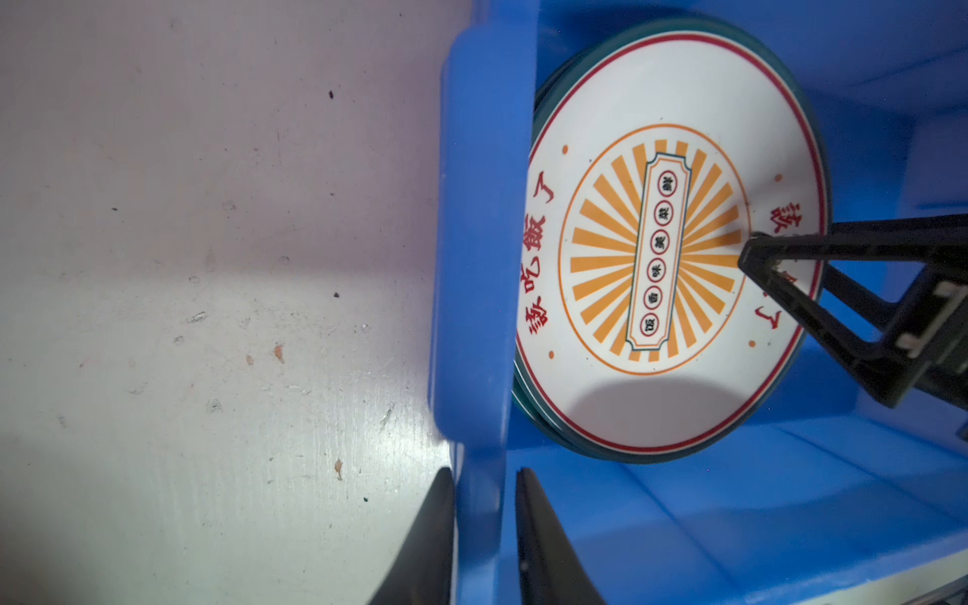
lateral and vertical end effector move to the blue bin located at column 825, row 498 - 180 mm right and 82 mm down
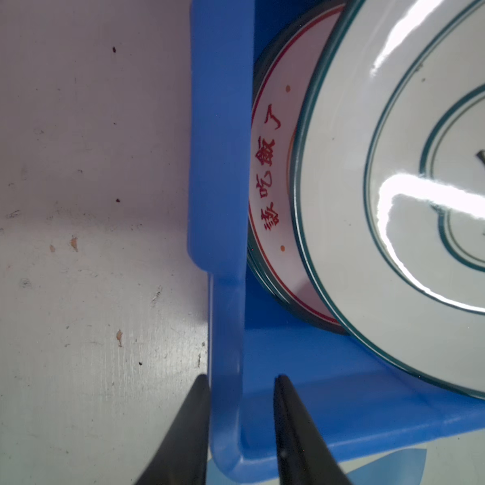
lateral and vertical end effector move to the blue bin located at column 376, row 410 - 64 mm right and 38 mm down
